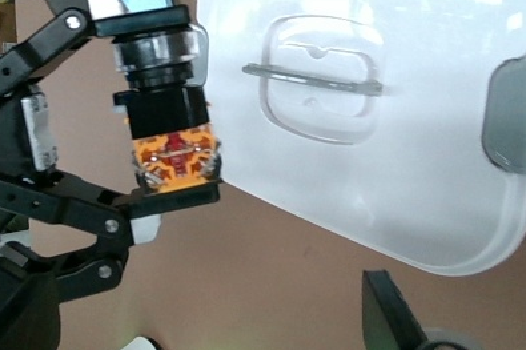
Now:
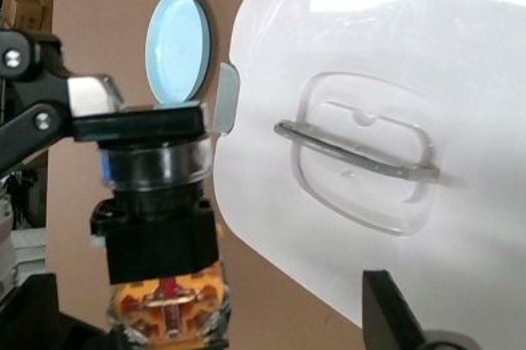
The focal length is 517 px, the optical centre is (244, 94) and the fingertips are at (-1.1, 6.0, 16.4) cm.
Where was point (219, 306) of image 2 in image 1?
[213, 154]
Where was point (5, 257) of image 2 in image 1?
[48, 138]
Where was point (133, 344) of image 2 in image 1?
[153, 184]
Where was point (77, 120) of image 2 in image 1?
[97, 22]
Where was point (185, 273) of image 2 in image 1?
[186, 129]
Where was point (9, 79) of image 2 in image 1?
out of view
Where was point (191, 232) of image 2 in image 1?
[187, 97]
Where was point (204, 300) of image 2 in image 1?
[201, 150]
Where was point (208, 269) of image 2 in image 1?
[202, 126]
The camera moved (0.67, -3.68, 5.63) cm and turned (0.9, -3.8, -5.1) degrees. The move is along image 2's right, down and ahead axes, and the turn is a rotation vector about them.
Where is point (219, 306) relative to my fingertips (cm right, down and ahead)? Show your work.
Same point in image 1: (213, 154)
Lens distortion: small
Without the rotation = (213, 154) rotated by (-0.9, 3.8, 5.1) degrees = (242, 161)
Shift in y = 161 - 306 = -145 px
Pixels from centre = 161 - 94 = 67 px
Depth = (focal length * move down - pixels from centre * move ahead) / shift = (517 * (-3.68) - 67 * 5.63) / (-145) = (-1902.56 - 377.21) / (-145) = -2279.77 / (-145) = 15.7 cm
Right of the camera = (x - centre x) * depth / focal length = (219 - 244) * 15.7 / 517 = -0.8 cm
Down from the camera = (y - centre y) * depth / focal length = (306 - 94) * 15.7 / 517 = 6.4 cm
Offset = (right, down, depth) - fingertips = (-0.8, 6.4, 15.7) - (-1.1, 6.0, 16.4) = (0.3, 0.4, -0.7) cm
Would the fingertips close on that exact spot? yes
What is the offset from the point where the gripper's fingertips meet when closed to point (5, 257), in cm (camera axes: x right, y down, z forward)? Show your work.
Same point in image 1: (48, 138)
Lens distortion: small
Without the rotation = (48, 138) rotated by (-0.9, 3.8, 5.1) degrees = (83, 129)
Shift in y = 129 - 257 = -128 px
Pixels from centre = 129 - 94 = 35 px
Depth = (focal length * move down - pixels from centre * move ahead) / shift = (517 * (-3.68) - 35 * 5.63) / (-128) = (-1902.56 - 197.05) / (-128) = -2099.61 / (-128) = 16.4 cm
Right of the camera = (x - centre x) * depth / focal length = (5 - 244) * 16.4 / 517 = -7.6 cm
Down from the camera = (y - centre y) * depth / focal length = (257 - 94) * 16.4 / 517 = 5.2 cm
Offset = (right, down, depth) - fingertips = (-7.6, 5.2, 16.4) - (-1.1, 6.0, 16.4) = (-6.5, -0.8, 0.0) cm
Would the fingertips close on that exact spot? no
